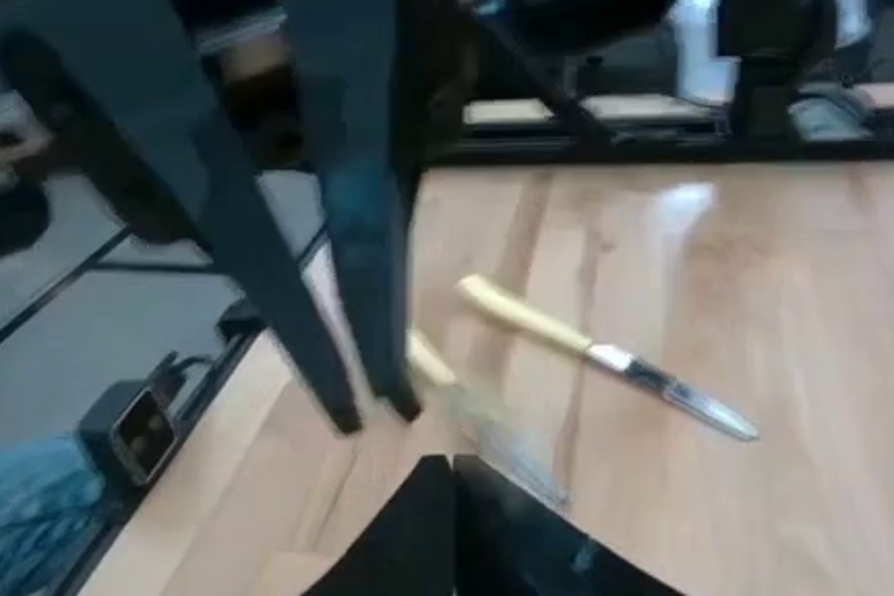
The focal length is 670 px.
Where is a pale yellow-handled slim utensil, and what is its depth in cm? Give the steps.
Pixel: (487, 296)
Endpoints: (461, 283), (757, 435)
Span in pixels = √((757 − 461)² + (435 − 283)²) = 333 px
Physical span ≈ 21.9 cm
Distance from the camera = focal length × physical span / span in pixels = 670 × 21.9 / 333 = 44.1 cm
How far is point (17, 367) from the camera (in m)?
2.011
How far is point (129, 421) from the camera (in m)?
0.360
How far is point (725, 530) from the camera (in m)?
0.304
